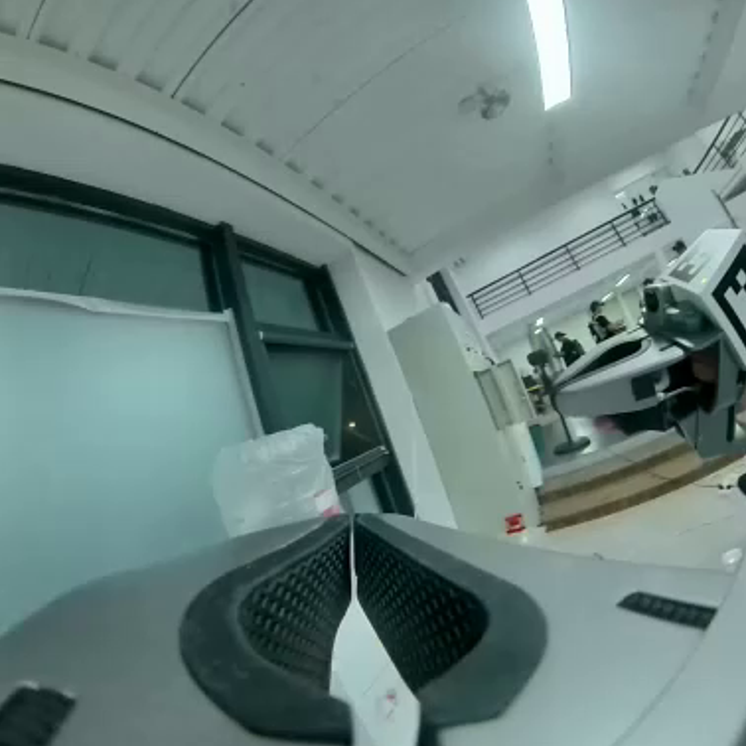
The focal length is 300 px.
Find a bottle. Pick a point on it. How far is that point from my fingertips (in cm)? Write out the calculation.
Where the fingertips would meet: pixel (364, 511), depth ≈ 11.0 cm
Bottle: pixel (277, 476), depth ≈ 58.3 cm
Ahead = object depth − fingertip depth = 58.3 − 11.0 = 47.3 cm
Right of the fingertips ≈ -14.4 cm
Down from the fingertips ≈ 15.6 cm
Straight-line distance = √(ahead² + right² + down²) = √(47.3² + (-14.4)² + 15.6²) = 51.8 cm
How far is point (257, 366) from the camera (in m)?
1.286
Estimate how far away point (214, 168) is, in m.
1.121
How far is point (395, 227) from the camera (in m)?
2.491
